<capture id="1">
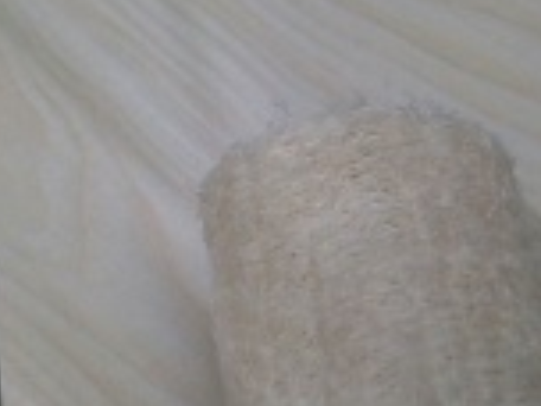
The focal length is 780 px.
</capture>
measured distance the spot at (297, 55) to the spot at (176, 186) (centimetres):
5.4
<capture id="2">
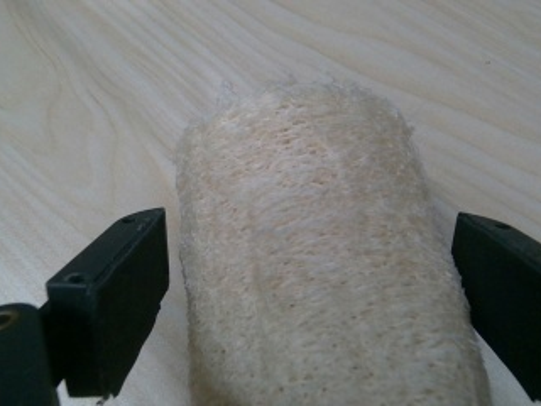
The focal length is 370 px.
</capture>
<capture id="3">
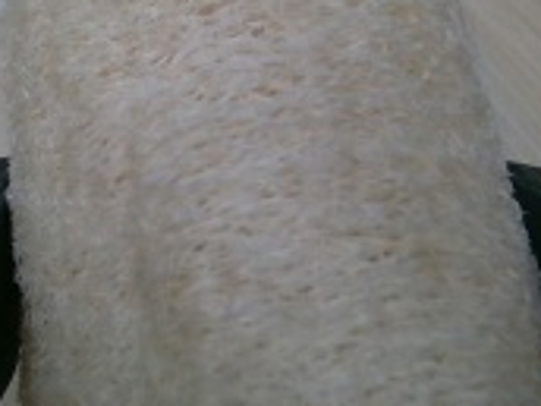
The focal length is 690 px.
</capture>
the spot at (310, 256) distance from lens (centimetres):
6.6
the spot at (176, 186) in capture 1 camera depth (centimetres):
20.0
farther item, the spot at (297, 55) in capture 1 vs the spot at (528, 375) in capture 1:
spot at (297, 55) in capture 1
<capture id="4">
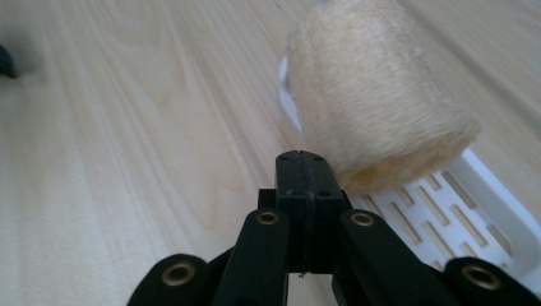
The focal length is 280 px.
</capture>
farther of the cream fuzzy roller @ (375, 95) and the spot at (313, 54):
spot at (313, 54)
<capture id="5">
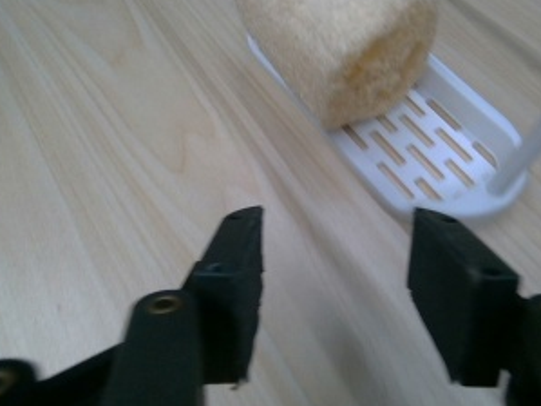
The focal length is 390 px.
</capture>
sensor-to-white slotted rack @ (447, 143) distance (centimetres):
17.9
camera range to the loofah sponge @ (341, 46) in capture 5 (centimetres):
14.7
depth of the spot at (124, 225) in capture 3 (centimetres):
6.9
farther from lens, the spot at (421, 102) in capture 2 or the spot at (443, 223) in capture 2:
spot at (421, 102) in capture 2
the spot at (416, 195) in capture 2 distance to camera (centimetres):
6.9
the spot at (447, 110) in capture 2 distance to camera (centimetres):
15.0
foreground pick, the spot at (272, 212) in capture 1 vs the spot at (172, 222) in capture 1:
spot at (272, 212) in capture 1
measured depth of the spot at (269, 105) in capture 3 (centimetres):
6.9
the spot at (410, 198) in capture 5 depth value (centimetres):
16.6
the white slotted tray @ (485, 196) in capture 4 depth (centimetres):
13.7
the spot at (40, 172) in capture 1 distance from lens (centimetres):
20.3
